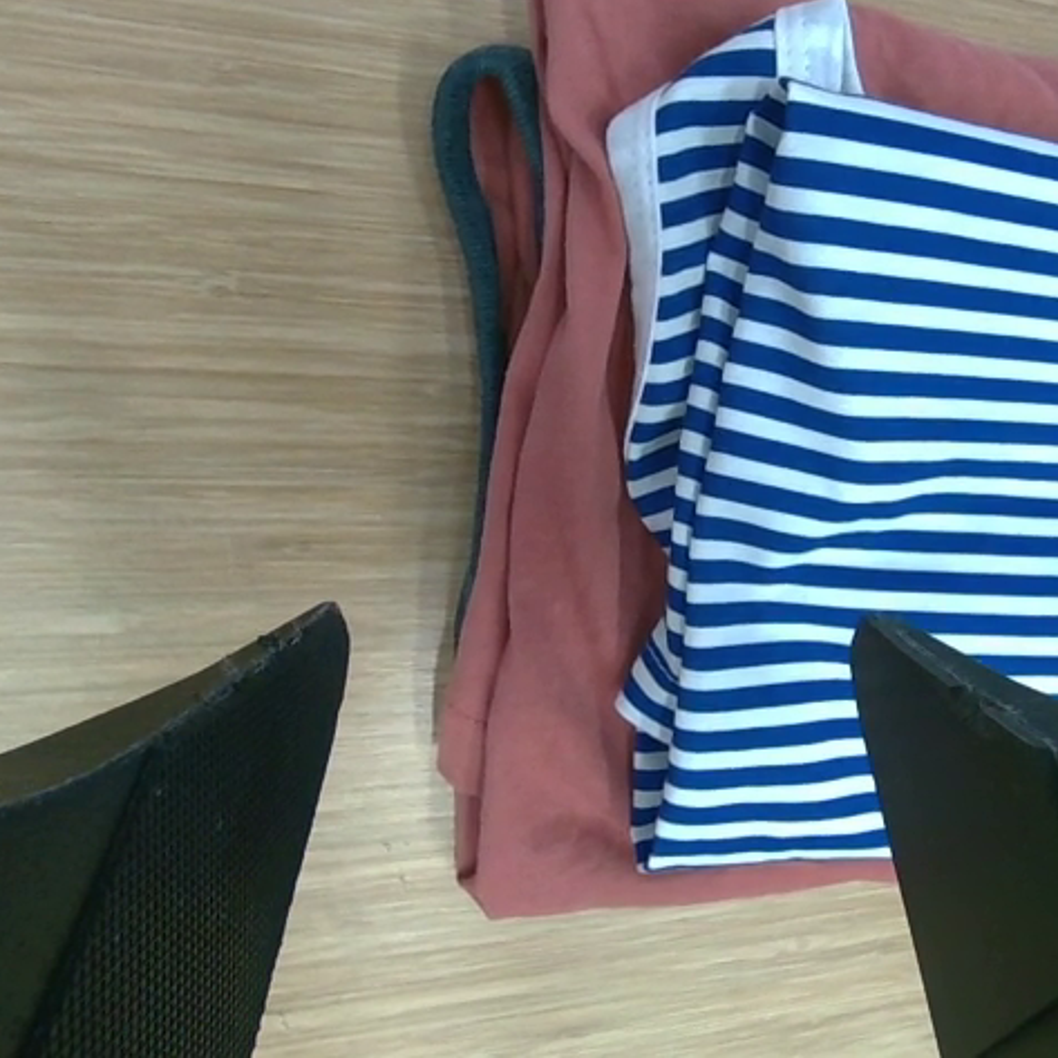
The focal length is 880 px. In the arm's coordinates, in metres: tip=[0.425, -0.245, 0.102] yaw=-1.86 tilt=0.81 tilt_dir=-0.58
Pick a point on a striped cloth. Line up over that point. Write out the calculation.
Striped cloth: at (875, 455)
Going straight down, the gripper lands at: (533, 575)
Gap right in the picture: about 0.068 m
Gap up in the picture: about 0.028 m
Picture right, in the arm's axes = (cos(yaw), sin(yaw)) = (cos(-1.86), sin(-1.86)) = (-0.285, -0.958)
Picture up, in the arm's axes = (-sin(yaw), cos(yaw)) = (0.958, -0.285)
Move = gap right * picture right + gap up * picture up = 0.068 * (-0.285, -0.958) + 0.028 * (0.958, -0.285) = (0.007, -0.073) m
New position = tip + move = (0.425, -0.245) + (0.007, -0.073) = (0.432, -0.318) m
Length of the move = sqrt(0.007^2 + (-0.073)^2) = 0.073 m
Lined up before the move (within 0.02 m)? 0.073 >= 0.02, so no
